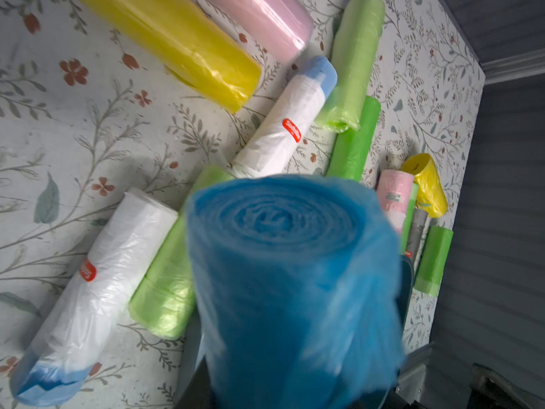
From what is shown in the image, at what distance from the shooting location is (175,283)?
0.178 metres

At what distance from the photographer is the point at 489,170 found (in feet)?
2.083

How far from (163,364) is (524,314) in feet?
2.566

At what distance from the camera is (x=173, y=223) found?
187 mm

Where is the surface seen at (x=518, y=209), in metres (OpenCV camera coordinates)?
(0.607, 0.010, 0.586)

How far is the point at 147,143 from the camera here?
0.195 meters

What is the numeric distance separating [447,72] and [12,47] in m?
0.667

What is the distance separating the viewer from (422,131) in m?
0.472

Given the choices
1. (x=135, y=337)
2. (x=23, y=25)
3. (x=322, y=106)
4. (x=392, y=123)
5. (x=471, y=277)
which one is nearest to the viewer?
(x=23, y=25)

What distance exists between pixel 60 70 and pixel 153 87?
0.060m

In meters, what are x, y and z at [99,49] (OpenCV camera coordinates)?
(-0.130, -0.109, 0.168)

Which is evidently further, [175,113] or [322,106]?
[322,106]

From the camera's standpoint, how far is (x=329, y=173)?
0.315 m

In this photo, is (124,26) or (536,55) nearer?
(124,26)

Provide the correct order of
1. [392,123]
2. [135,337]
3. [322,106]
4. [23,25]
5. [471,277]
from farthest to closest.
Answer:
[471,277] → [392,123] → [322,106] → [135,337] → [23,25]

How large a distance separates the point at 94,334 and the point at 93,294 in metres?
0.027

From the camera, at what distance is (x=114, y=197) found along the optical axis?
0.187m

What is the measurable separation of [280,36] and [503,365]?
0.838 m

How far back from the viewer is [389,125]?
0.400 meters

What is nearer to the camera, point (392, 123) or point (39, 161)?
point (39, 161)

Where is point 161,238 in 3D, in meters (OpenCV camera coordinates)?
(-0.086, 0.025, 0.177)

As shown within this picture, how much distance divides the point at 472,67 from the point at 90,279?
0.808 metres

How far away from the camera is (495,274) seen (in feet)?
1.989
